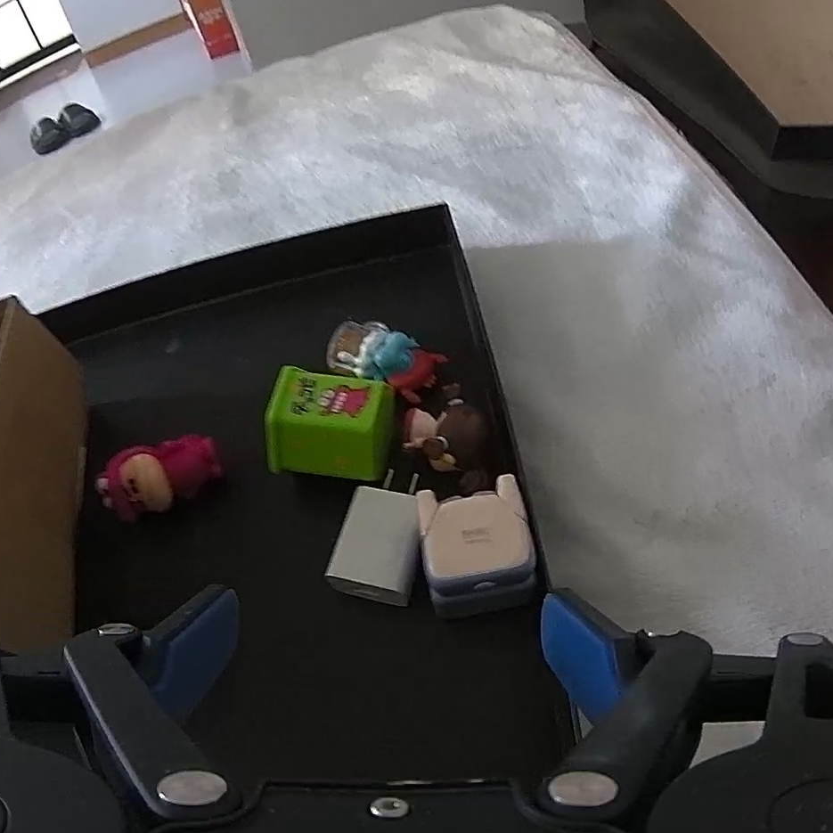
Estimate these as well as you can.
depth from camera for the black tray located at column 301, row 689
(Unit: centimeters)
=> It's roughly 27.1 centimeters from the lens.
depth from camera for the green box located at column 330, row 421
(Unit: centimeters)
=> It's roughly 29.0 centimeters from the lens.
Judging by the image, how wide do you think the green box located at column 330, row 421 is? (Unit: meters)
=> 0.061 meters
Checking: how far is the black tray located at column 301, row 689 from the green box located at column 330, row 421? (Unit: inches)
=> 4.6 inches
